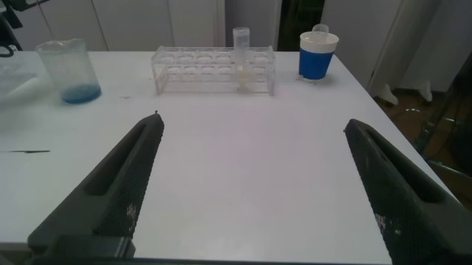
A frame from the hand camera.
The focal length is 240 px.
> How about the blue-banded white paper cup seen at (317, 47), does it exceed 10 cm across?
no
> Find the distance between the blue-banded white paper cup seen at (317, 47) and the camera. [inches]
18.7 in
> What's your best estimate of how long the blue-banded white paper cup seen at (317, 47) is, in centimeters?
9.6 cm
